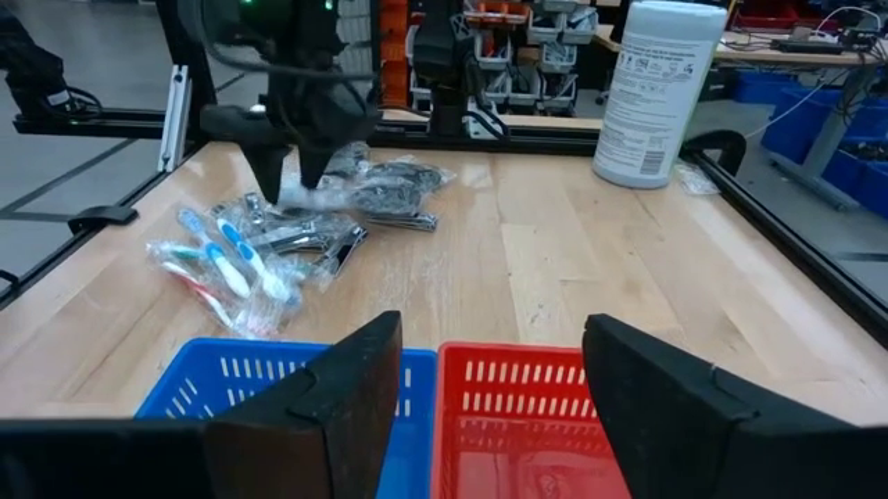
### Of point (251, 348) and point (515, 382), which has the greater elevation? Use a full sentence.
The one that's higher is point (251, 348).

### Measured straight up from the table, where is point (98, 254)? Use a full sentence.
Measured up from the table, point (98, 254) is at 0.0 in.

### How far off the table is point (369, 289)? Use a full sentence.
Measured up from the table, point (369, 289) is at 0.0 in.

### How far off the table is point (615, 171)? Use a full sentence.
Measured up from the table, point (615, 171) is at 0.8 in.

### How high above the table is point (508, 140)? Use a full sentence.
Point (508, 140) is 0.7 in above the table.

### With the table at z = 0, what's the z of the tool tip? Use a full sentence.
To bring its tips level with the table, the hand must descend 7.1 in.

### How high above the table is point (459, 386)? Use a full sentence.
Measured up from the table, point (459, 386) is at 1.2 in.

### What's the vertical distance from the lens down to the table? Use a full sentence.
The lens's height over the table is 10.1 in.

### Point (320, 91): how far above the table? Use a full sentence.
Measured up from the table, point (320, 91) is at 5.7 in.

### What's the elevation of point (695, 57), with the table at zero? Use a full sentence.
Measured up from the table, point (695, 57) is at 6.5 in.

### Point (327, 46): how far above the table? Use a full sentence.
Relative to the table, the height of point (327, 46) is 6.9 in.

